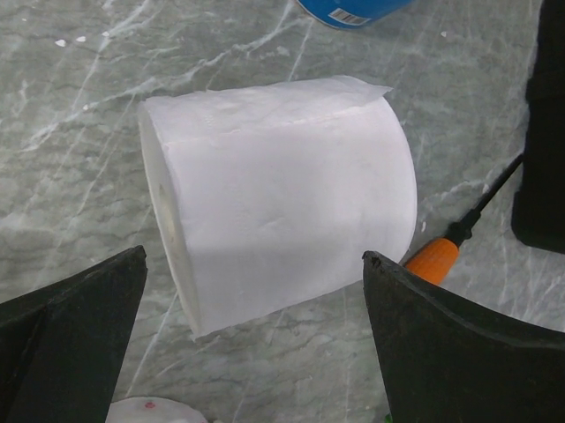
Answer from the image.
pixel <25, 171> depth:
0.200 meters
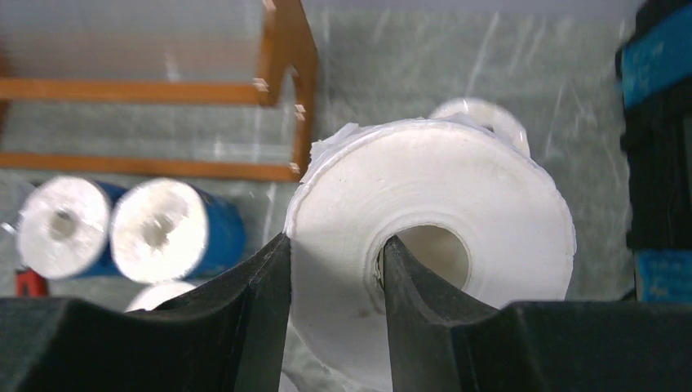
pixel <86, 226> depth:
0.374 meters
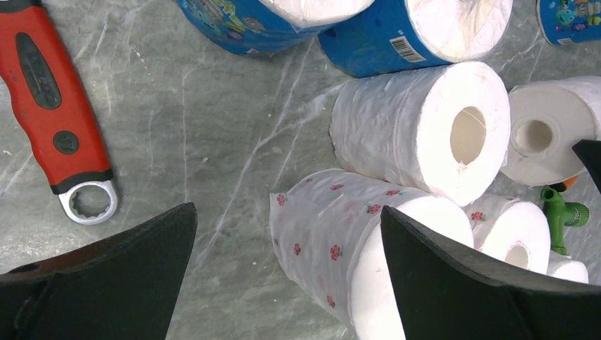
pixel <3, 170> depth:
0.189 meters
